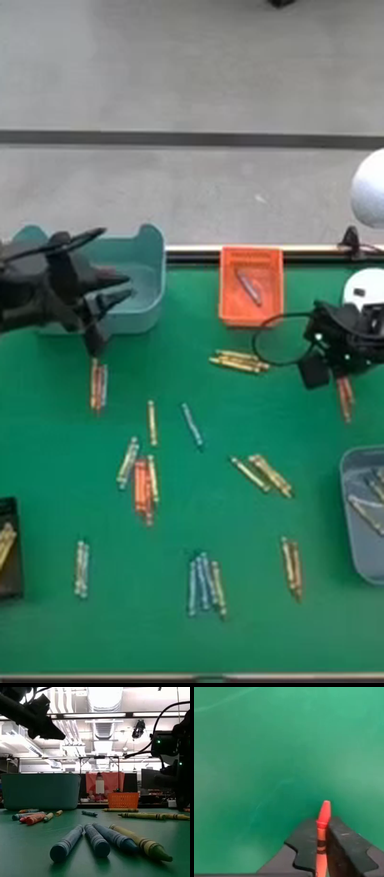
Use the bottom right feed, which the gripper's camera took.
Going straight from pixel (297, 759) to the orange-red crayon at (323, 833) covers 4 centimetres.
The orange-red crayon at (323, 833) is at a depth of 10 centimetres.
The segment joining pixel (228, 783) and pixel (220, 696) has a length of 4 centimetres.
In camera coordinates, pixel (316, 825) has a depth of 9 centimetres.
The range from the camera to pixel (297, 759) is 11 centimetres.
